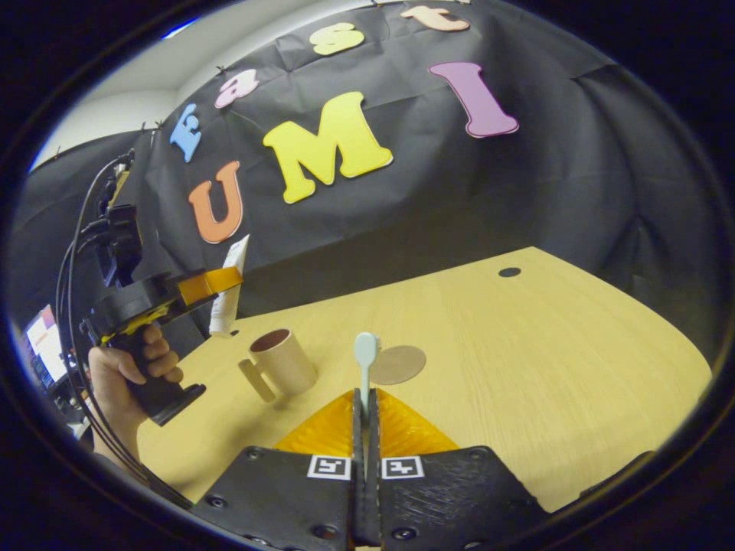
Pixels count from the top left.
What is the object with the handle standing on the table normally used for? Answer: Holding drinks
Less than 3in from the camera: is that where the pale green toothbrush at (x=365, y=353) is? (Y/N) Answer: N
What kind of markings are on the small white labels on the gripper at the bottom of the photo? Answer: Black-and-white square tag patterns
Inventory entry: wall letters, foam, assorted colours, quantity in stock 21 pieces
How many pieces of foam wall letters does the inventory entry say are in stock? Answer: The entry says 21 pieces are in stock.
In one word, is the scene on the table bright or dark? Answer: Bright
